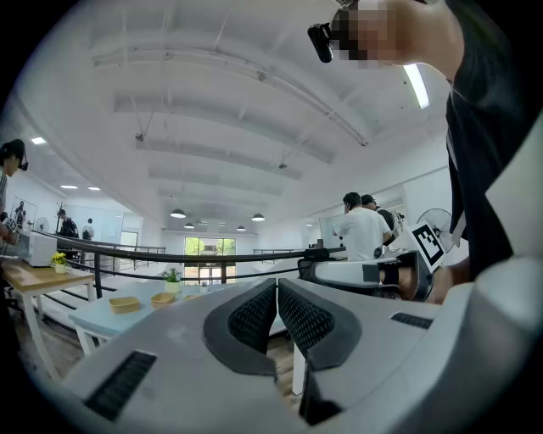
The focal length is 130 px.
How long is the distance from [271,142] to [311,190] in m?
2.09

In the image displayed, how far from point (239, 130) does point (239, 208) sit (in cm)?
448.0

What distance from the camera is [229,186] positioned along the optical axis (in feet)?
15.59

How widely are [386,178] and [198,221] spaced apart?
772.3 cm

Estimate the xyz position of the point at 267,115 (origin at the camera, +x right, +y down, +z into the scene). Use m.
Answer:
(-0.119, -2.108, 2.294)

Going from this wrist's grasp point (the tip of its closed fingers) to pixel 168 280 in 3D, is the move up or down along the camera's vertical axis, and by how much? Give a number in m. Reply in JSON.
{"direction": "down", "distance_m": 0.428}

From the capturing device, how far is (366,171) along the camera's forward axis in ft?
8.84

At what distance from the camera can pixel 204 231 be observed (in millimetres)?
6404

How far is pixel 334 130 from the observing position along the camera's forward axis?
2.53 meters

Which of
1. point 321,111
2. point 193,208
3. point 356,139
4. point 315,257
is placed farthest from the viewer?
point 193,208

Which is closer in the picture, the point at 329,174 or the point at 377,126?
the point at 377,126

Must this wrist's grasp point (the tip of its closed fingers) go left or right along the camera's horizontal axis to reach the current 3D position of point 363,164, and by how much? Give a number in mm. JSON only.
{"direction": "right", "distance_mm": 2276}

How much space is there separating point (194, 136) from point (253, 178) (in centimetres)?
246.0

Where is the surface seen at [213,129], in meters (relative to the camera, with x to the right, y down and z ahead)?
(-1.413, -2.046, 2.529)

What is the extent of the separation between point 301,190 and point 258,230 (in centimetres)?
349.2

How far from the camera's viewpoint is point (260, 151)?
346.2cm

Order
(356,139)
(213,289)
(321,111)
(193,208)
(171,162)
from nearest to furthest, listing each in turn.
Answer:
(213,289) < (321,111) < (356,139) < (171,162) < (193,208)

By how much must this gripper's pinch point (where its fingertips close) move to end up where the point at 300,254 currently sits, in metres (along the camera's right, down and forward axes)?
(0.371, 0.487, 1.600)

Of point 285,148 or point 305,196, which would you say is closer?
point 285,148

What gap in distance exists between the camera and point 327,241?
5.38m

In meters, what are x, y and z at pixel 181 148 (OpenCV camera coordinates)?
(-2.555, -1.882, 2.906)

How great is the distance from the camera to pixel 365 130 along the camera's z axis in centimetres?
221.8

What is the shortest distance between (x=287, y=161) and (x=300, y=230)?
8.574 ft

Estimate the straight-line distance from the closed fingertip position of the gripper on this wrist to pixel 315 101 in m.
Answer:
2.68

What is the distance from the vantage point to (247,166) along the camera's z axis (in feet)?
12.60

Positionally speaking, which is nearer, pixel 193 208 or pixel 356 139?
pixel 356 139

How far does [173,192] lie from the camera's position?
4560 millimetres
